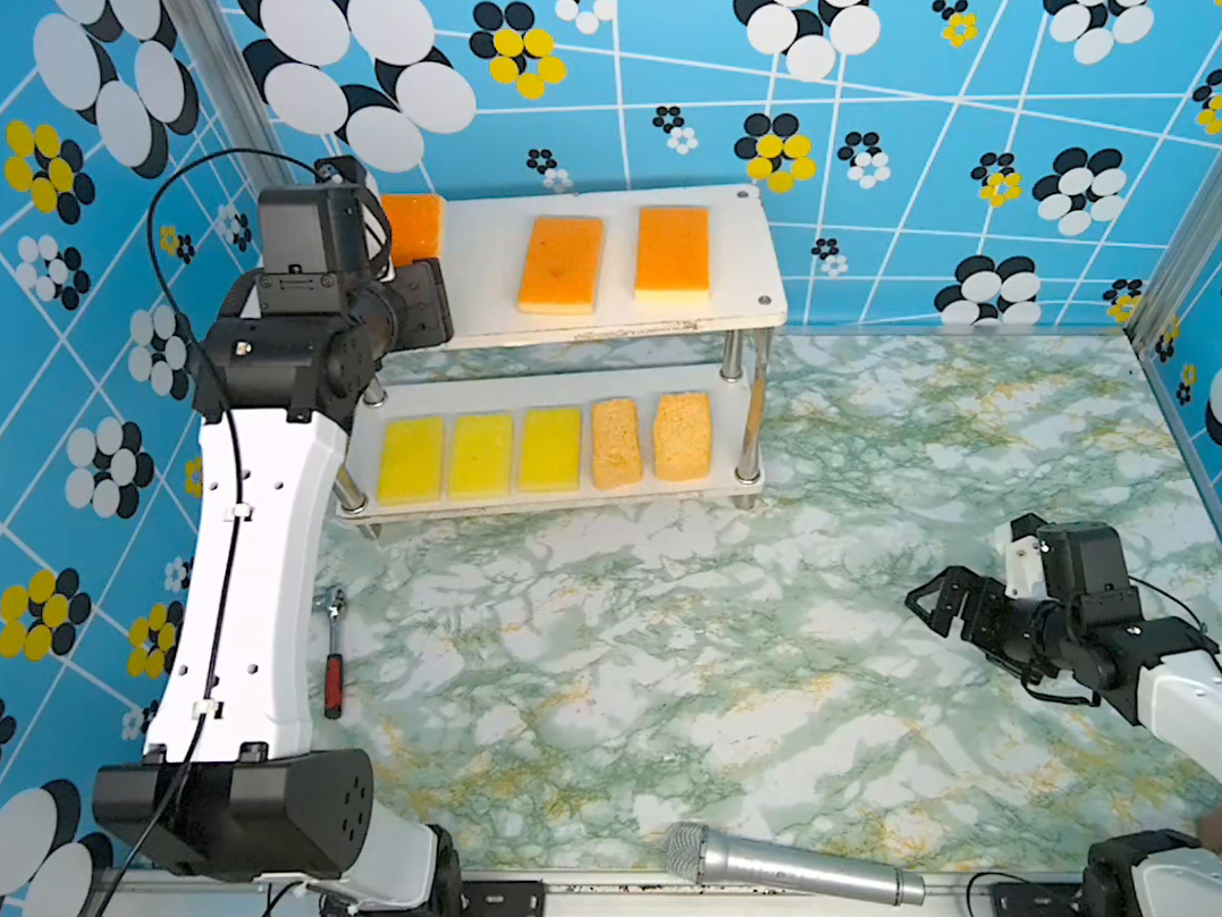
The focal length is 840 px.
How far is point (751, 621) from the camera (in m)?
0.948
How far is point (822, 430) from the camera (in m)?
1.119
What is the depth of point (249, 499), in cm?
43.8
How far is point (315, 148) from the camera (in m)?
1.039
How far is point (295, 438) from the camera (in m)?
0.451
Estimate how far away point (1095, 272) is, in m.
1.178
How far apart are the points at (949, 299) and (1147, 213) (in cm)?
27.5
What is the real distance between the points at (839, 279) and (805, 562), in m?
0.430
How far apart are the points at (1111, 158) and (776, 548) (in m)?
0.641
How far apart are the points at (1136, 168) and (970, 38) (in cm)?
29.9
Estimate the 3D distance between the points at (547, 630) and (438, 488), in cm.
20.8
